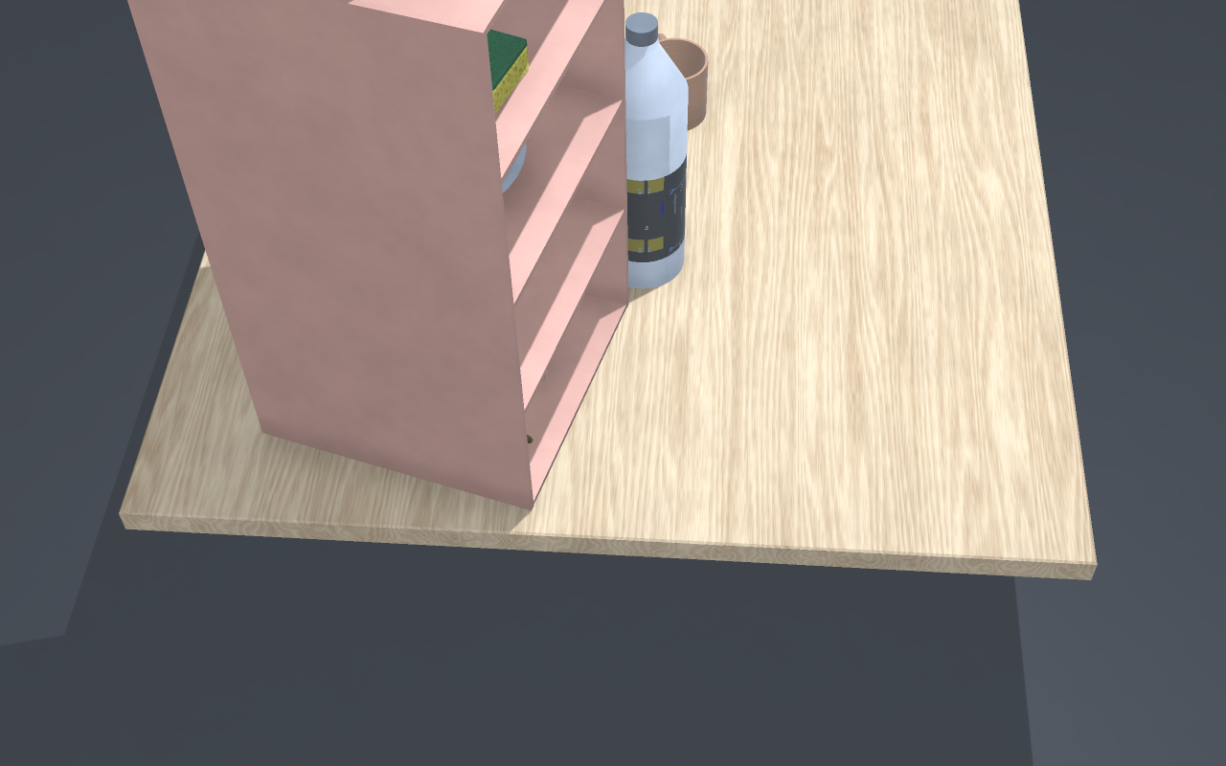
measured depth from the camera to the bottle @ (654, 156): 1.5 metres
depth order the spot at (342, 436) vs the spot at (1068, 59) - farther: the spot at (1068, 59)
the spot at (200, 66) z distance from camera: 1.2 metres
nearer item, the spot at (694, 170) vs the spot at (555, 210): the spot at (555, 210)
